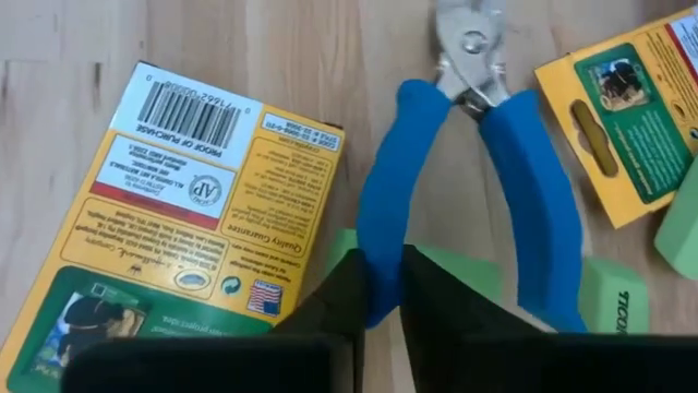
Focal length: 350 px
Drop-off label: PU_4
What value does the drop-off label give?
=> PU_4
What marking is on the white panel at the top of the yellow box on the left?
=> It has a black barcode printed on it.
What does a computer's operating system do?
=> It manages the computer's hardware and lets other programs run.
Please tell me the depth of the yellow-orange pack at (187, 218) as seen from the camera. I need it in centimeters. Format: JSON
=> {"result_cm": 10.7}
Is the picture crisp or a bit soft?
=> A bit soft
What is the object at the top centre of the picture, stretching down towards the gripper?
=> It is a hand tool like pliers, with a metal head and blue handles.
